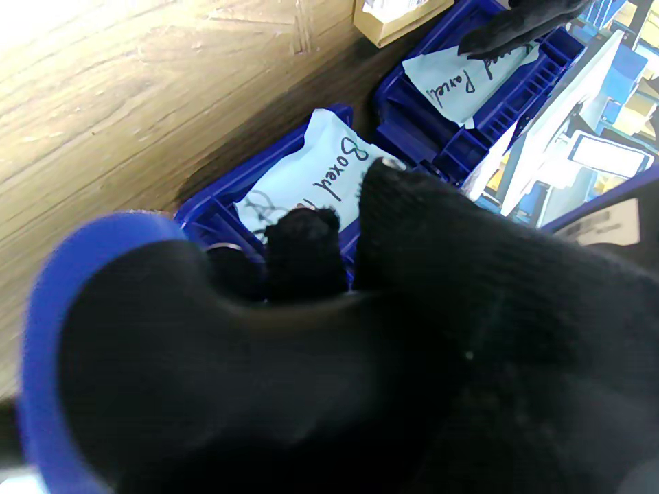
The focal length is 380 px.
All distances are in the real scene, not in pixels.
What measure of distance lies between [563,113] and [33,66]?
2.653 feet

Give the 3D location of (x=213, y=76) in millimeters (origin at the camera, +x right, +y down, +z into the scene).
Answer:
(-71, -106, 238)

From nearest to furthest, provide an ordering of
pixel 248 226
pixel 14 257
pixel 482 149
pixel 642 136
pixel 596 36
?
1. pixel 14 257
2. pixel 248 226
3. pixel 482 149
4. pixel 642 136
5. pixel 596 36

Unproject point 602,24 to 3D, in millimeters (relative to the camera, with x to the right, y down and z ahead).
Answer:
(679, -557, 859)

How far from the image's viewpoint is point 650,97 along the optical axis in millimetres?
767

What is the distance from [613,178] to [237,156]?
2.275ft

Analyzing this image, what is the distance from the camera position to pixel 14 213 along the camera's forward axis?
0.21 m

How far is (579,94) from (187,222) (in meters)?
0.82

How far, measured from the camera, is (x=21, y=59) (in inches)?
6.34

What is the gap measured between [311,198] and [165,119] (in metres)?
0.12

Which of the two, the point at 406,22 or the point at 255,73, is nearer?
the point at 255,73

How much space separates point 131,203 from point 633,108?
0.97 m

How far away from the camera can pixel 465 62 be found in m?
0.38

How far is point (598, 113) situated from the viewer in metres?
0.74

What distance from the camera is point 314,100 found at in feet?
1.12

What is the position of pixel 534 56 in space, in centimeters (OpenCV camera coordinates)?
(21.2, -19.8, 36.6)

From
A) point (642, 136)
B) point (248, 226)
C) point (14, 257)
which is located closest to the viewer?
point (14, 257)

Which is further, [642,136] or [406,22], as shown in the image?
[642,136]

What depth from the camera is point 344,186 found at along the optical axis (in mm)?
325

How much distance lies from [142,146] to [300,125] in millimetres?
156

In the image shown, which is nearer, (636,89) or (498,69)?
(498,69)

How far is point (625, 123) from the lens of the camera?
0.73 m

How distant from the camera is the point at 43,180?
20.8 cm
